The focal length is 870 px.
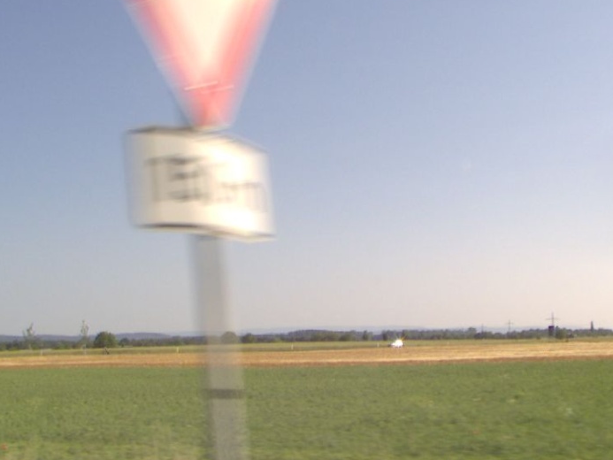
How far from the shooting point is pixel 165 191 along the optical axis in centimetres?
263

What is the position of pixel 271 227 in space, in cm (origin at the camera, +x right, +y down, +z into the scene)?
(-13, 0, 313)

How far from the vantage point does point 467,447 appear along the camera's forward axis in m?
17.6

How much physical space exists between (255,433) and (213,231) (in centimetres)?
1894

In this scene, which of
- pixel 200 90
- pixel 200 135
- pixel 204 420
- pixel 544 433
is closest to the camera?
pixel 200 135

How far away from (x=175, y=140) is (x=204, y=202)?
0.20m

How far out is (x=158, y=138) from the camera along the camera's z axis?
2.68 meters

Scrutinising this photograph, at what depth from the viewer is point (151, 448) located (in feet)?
67.4

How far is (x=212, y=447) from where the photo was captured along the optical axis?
66.2ft

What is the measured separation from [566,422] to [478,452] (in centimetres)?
614

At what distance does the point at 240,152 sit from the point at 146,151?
15.4 inches

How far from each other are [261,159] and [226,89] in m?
0.26

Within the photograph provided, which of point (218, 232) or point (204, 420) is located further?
point (204, 420)

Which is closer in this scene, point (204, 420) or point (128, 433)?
point (128, 433)

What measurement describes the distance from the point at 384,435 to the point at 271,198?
59.7ft

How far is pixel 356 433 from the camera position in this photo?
21391 mm

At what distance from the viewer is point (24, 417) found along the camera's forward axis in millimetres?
29489

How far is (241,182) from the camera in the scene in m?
2.97

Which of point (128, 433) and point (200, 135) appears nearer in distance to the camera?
point (200, 135)

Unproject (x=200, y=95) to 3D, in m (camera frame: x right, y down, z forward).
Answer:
(-0.36, -0.43, 3.00)

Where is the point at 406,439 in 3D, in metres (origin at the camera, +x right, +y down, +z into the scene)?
(2.36, 4.72, 20.10)

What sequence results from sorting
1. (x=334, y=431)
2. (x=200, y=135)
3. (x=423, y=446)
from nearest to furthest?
(x=200, y=135) < (x=423, y=446) < (x=334, y=431)

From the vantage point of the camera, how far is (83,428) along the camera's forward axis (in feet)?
83.4
